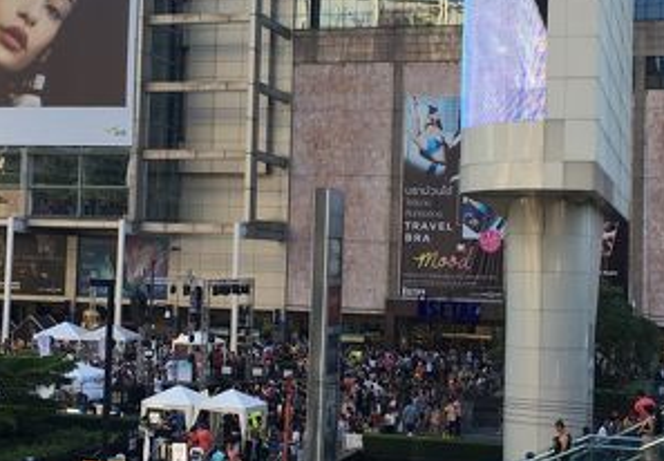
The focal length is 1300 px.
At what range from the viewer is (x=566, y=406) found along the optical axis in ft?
91.5

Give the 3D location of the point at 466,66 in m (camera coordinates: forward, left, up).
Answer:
(28.58, -2.96, 3.63)

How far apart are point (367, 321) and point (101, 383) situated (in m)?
25.2

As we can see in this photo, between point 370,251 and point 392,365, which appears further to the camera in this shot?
point 370,251

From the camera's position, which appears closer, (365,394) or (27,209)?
(365,394)

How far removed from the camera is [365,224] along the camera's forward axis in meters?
63.7

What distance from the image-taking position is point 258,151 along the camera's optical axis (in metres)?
64.2

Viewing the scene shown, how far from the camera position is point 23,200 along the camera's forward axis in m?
64.8

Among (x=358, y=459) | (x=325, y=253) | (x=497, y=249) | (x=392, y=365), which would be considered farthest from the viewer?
(x=497, y=249)

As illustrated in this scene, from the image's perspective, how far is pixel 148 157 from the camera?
64291 millimetres

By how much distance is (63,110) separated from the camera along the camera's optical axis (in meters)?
63.8

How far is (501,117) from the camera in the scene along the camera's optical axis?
27492 millimetres

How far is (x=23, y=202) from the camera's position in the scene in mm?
64786

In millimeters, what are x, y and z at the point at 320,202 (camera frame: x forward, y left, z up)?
(30013, 257, 648)

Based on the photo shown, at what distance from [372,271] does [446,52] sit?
1131cm

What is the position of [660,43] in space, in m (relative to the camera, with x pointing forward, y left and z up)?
(60.00, -15.27, 8.67)

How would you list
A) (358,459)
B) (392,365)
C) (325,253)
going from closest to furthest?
(325,253) < (358,459) < (392,365)

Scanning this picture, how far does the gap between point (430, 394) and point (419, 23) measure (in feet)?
93.0

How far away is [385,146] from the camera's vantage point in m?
64.0

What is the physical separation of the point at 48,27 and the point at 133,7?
4.37m

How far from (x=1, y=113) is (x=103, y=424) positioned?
3559cm

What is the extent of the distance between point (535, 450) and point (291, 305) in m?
38.1

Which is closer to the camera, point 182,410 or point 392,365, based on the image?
point 182,410
